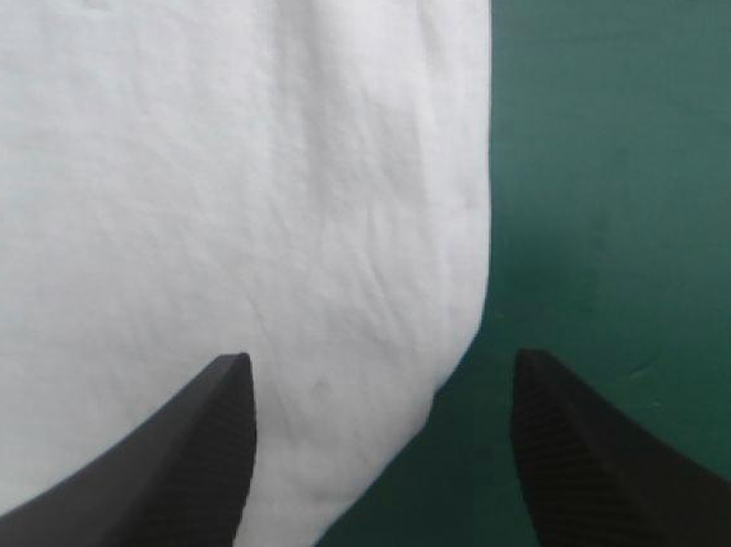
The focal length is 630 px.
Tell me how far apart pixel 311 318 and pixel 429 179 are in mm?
40

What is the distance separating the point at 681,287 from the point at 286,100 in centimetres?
9.9

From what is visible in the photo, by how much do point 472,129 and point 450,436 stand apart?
0.239 ft

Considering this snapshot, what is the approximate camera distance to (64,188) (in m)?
0.133

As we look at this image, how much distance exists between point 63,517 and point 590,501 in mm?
65

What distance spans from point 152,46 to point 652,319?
125 millimetres

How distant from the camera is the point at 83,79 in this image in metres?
0.126

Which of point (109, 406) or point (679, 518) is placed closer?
point (679, 518)

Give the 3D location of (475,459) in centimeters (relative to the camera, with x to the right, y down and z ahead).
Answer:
(2.6, 4.5, 15.5)

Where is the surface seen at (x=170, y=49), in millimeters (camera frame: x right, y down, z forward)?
(-39, -45, 124)

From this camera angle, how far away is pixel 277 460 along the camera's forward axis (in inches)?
5.95

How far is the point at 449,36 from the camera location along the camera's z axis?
124 mm

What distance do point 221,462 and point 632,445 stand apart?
0.200ft

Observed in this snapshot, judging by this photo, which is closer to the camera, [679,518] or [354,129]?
[679,518]

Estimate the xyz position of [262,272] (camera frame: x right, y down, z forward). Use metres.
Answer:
(-0.022, 0.000, 0.138)

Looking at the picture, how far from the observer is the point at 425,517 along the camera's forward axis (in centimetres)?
15.9

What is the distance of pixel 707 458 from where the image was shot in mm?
157

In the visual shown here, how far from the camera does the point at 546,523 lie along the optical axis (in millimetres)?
106

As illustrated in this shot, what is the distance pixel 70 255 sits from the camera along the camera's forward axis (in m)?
0.137

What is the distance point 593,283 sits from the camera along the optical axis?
0.145 meters

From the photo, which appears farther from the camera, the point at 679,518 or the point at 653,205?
the point at 653,205
